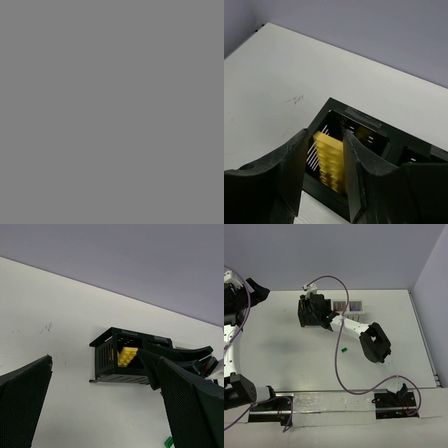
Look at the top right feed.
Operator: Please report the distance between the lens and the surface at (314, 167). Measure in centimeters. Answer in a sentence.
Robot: Relative to the camera, the surface at (314, 167) sits at a depth of 25.5 centimeters.
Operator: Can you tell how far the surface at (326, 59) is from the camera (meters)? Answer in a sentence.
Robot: Seen from the camera, the surface at (326, 59) lies at a depth of 0.441 meters.
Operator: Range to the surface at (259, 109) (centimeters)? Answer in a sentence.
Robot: Looking through the camera, the surface at (259, 109) is about 38.4 centimeters away.
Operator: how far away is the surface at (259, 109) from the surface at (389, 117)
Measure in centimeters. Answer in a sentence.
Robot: The distance from the surface at (389, 117) to the surface at (259, 109) is 26.6 centimeters.
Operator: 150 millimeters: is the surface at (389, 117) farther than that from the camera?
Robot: yep
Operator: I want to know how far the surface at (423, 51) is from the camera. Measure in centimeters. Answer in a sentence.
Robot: The surface at (423, 51) has a depth from the camera of 34.6 centimeters.
